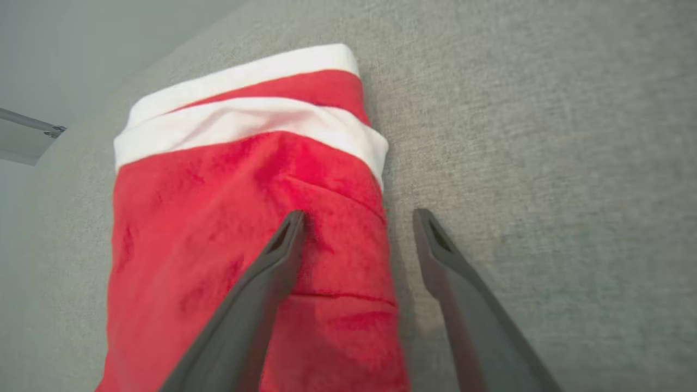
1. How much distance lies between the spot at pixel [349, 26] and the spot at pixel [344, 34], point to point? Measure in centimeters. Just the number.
0.5
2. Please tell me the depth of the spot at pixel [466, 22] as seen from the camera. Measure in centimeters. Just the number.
12.0
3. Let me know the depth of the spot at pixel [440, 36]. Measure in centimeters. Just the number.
12.4
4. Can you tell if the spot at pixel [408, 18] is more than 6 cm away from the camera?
yes
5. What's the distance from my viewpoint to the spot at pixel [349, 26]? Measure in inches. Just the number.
6.0
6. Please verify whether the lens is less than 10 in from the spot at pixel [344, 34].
yes
